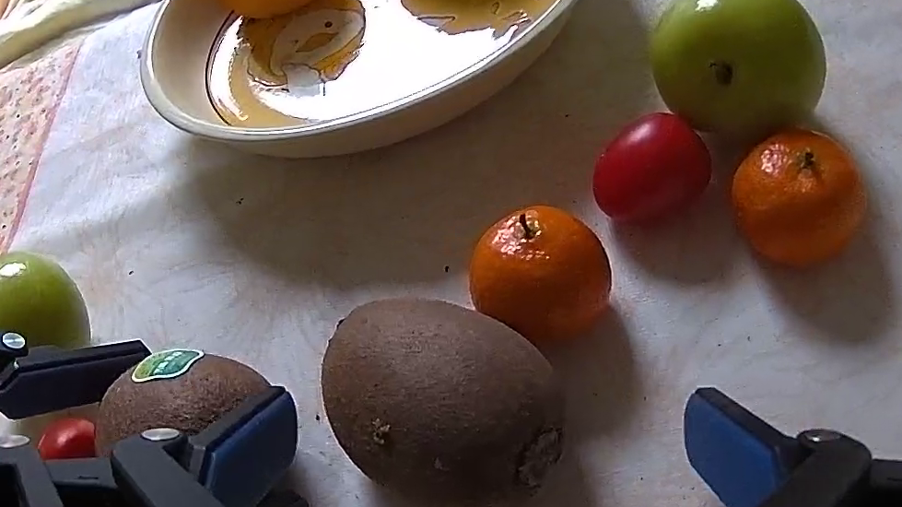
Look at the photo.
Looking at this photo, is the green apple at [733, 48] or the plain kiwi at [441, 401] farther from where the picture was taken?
green apple

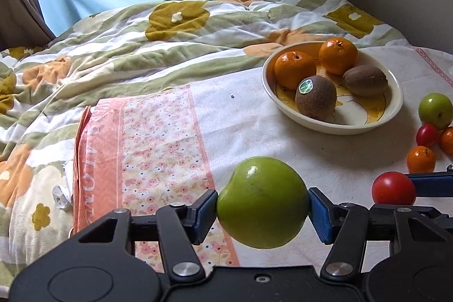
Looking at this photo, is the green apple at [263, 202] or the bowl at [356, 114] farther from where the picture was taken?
bowl

